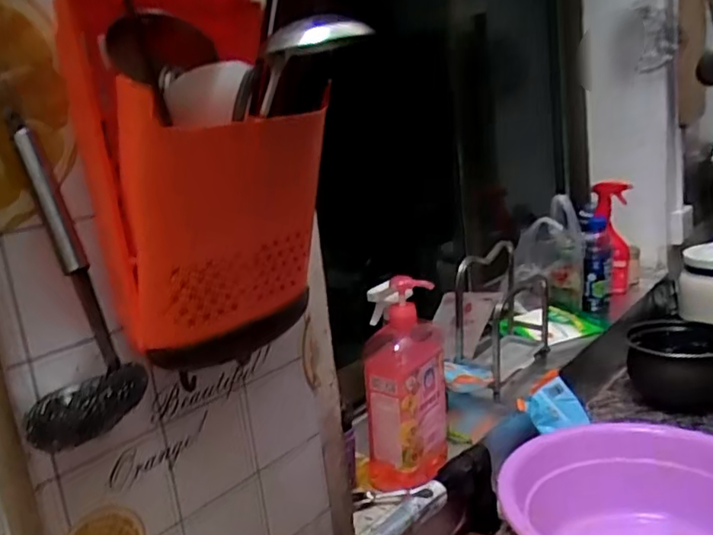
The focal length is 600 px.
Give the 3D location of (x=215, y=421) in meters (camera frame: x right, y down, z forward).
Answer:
(-0.133, 0.144, 0.555)

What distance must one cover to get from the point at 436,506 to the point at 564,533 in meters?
0.196

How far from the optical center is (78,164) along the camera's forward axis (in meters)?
0.414

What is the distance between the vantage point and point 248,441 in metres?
0.573

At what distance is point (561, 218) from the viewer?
133.4cm

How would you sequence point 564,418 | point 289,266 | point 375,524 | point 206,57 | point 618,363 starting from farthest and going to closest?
point 618,363
point 564,418
point 375,524
point 289,266
point 206,57

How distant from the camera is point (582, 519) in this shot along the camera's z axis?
0.852 meters

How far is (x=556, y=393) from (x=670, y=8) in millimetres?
906

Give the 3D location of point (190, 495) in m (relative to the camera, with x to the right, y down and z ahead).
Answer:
(-0.149, 0.206, 0.530)

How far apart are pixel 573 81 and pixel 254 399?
53.63 inches

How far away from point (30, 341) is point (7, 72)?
186 millimetres

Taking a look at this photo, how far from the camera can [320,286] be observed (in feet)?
2.049

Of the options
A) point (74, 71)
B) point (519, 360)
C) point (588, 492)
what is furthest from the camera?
point (519, 360)

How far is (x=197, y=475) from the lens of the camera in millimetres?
538

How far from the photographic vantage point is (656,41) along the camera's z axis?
1.425m

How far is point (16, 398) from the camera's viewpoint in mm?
398

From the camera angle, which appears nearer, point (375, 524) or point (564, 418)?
point (375, 524)

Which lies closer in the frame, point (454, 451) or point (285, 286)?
point (285, 286)

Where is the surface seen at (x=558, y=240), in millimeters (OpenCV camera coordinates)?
(430, -58, 1318)

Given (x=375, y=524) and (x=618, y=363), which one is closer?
(x=375, y=524)

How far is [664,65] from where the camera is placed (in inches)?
58.41

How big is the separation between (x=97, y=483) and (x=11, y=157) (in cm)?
25.0

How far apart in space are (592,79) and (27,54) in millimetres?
1519
